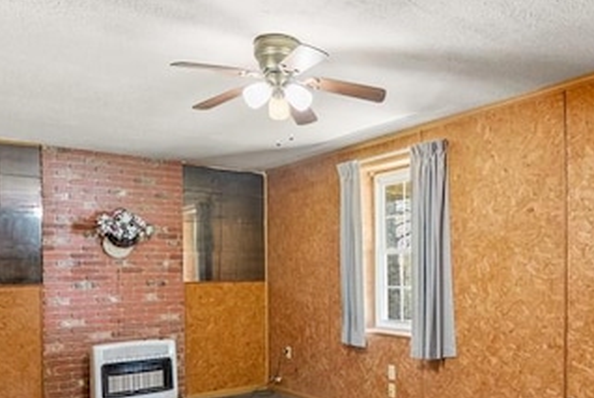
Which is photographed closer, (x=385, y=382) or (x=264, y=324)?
(x=385, y=382)

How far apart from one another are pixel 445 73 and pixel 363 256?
206 cm

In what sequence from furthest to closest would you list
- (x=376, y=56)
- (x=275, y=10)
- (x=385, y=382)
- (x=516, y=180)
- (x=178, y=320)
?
(x=178, y=320)
(x=385, y=382)
(x=516, y=180)
(x=376, y=56)
(x=275, y=10)

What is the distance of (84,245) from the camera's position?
5.48 meters

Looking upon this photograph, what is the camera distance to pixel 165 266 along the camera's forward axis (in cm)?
584

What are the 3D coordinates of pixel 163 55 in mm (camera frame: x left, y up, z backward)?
(648, 705, -3108)

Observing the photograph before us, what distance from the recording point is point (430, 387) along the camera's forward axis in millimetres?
4145

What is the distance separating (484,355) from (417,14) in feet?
7.72

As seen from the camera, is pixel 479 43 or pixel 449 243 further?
pixel 449 243

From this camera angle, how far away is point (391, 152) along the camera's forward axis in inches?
187

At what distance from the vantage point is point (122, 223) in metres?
5.49

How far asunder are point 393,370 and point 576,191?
2122 millimetres

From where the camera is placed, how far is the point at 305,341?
566 centimetres

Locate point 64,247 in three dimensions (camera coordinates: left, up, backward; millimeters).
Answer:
(2022, -460, -5374)

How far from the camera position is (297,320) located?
5.79 meters

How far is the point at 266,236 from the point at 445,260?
9.11 ft

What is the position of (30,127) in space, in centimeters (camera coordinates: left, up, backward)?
(200, 51, -479)

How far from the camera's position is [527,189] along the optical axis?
355cm

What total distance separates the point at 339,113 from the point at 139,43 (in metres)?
1.58

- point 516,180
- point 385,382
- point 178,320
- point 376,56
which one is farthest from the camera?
point 178,320

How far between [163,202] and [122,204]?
39 cm

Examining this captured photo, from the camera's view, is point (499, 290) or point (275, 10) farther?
point (499, 290)

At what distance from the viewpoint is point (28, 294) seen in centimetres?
517
